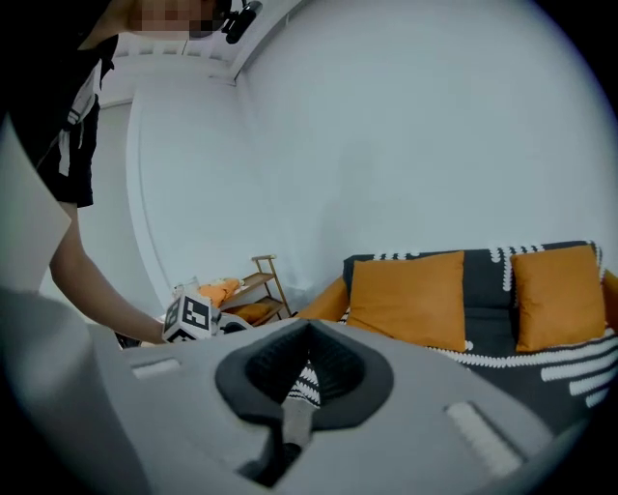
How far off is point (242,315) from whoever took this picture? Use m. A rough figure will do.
0.79 metres
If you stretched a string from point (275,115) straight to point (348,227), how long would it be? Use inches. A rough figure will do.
43 inches
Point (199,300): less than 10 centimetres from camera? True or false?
False
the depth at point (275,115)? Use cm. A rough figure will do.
95 centimetres
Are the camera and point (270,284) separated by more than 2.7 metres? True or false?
False
